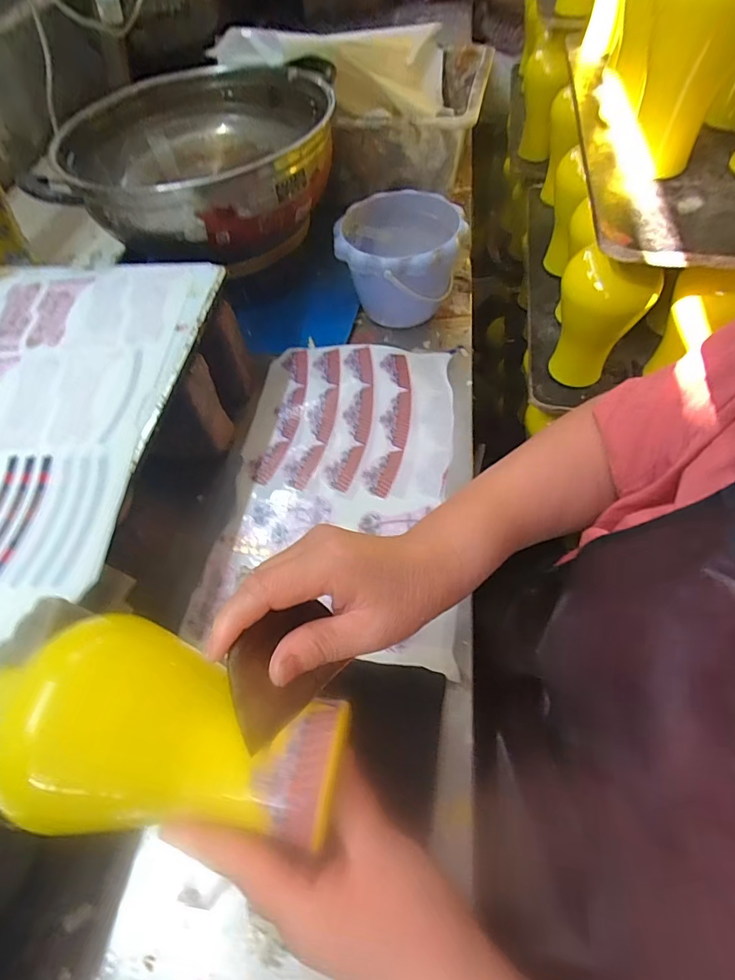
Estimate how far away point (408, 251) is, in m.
0.574
